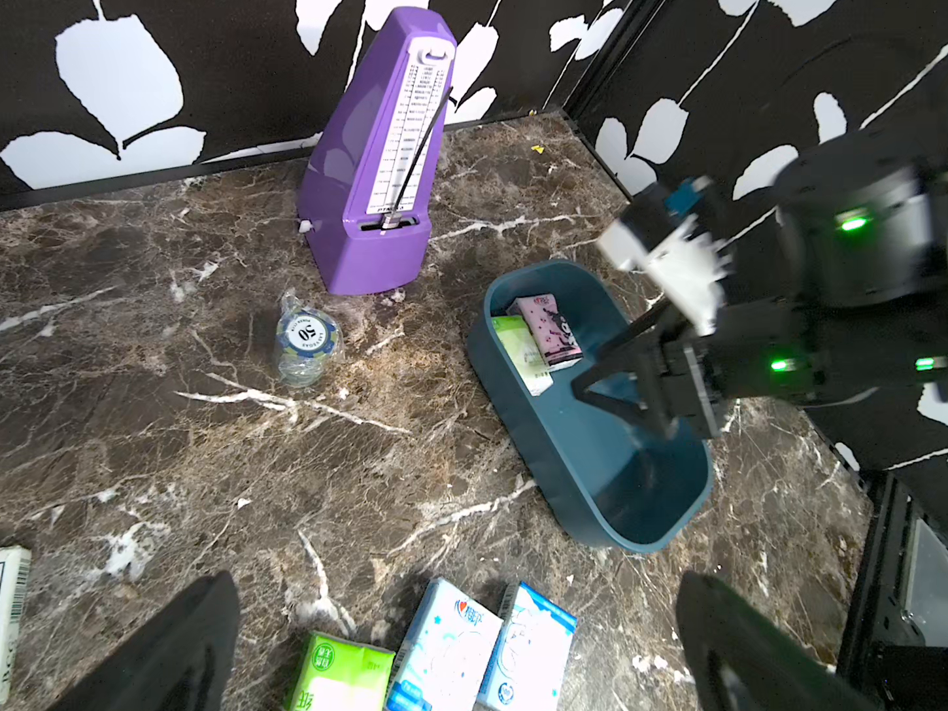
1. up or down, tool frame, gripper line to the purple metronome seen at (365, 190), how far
A correction of 1.4 inches up.
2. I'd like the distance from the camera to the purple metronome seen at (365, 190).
It's about 13.2 inches away.
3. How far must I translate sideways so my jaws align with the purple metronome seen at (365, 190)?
About 3.0 inches left, I think.
